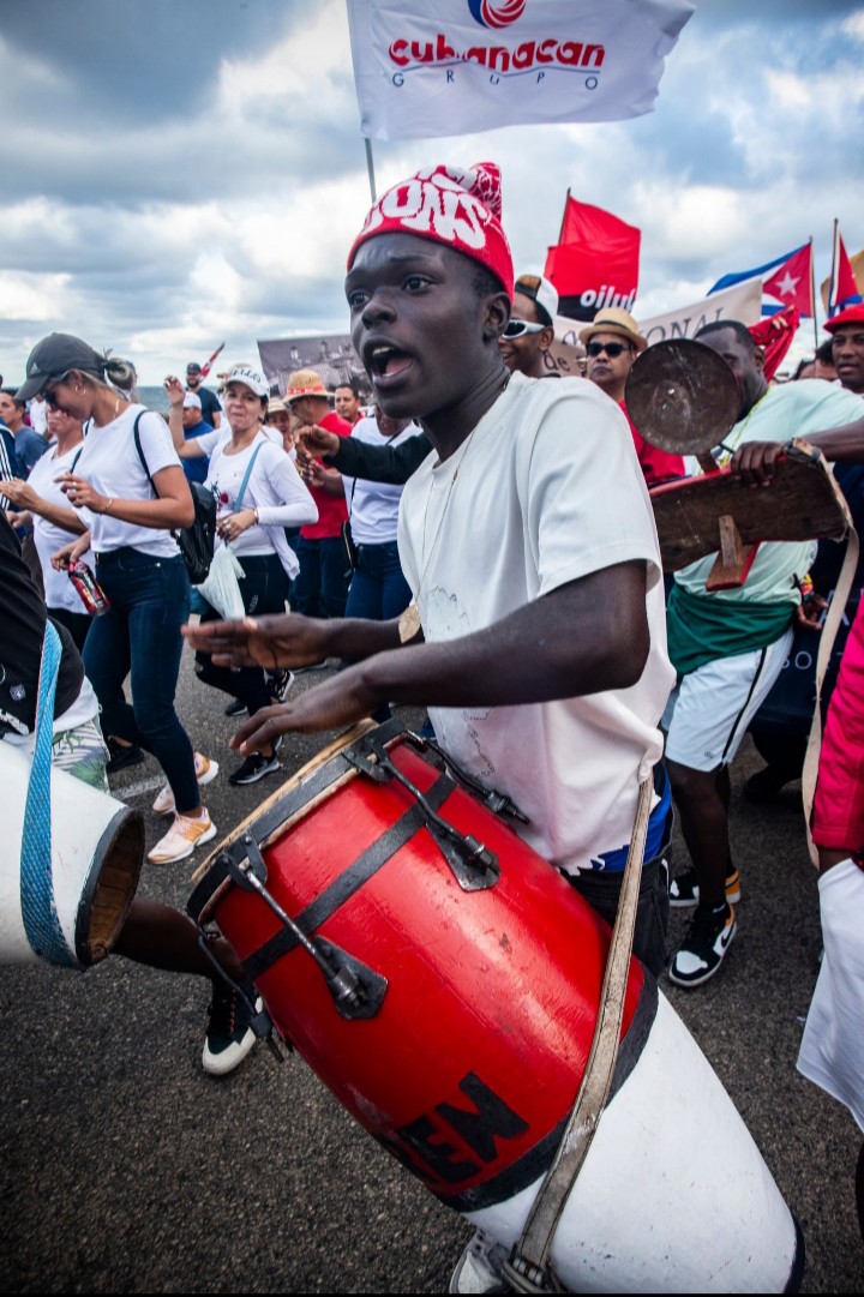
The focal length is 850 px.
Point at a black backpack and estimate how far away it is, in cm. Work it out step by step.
Position in the image: (198, 528)
Edges: (142, 412), (209, 571)
Span in pixels = sqrt((209 - 142)^2 + (571 - 412)^2) = 173 px
Physical span ≈ 49.6 cm
Depth = focal length * physical span / span in pixels = 850 * 49.6 / 173 = 243.7 cm
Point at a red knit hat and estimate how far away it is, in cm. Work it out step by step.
Position in the image: (448, 214)
Edges: (378, 202), (499, 224)
Span in pixels = sqrt((499 - 378)^2 + (224 - 202)^2) = 123 px
Physical span ≈ 14.8 cm
Depth = focal length * physical span / span in pixels = 850 * 14.8 / 123 = 102.3 cm
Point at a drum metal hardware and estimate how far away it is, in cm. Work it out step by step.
Position in the image: (325, 955)
Edges: (226, 852), (377, 1012)
Span in pixels = sqrt((377 - 226)^2 + (1012 - 852)^2) = 220 px
Physical span ≈ 22.1 cm
Depth = focal length * physical span / span in pixels = 850 * 22.1 / 220 = 85.4 cm
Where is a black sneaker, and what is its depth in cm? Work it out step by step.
Position in the image: (228, 1028)
Edges: (220, 1075), (244, 982)
Span in pixels = sqrt((244 - 220)^2 + (1075 - 982)^2) = 96 px
Physical span ≈ 19.0 cm
Depth = focal length * physical span / span in pixels = 850 * 19.0 / 96 = 168.2 cm
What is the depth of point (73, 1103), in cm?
163.7
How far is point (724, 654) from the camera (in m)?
1.94
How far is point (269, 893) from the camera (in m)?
0.89
